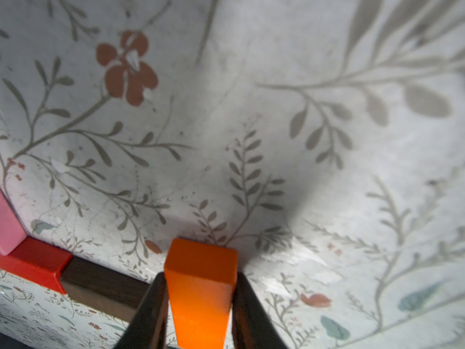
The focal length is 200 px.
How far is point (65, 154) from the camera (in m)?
0.085
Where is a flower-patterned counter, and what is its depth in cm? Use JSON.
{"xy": [332, 143], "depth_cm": 5.5}
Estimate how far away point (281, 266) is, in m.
0.089
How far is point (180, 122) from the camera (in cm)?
6.3
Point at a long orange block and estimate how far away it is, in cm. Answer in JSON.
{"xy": [200, 284], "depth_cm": 8.3}
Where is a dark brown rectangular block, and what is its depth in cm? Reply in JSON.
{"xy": [103, 287], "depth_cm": 12.7}
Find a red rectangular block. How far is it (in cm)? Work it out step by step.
Pixel: (27, 262)
Edges: (19, 276), (34, 238)
Size in pixels = √((34 − 19)² + (276 − 238)²) = 41 px
Physical size ≈ 2.9 cm
Depth = focal length × physical size / size in pixels = 200 × 2.9 / 41 = 14.1 cm
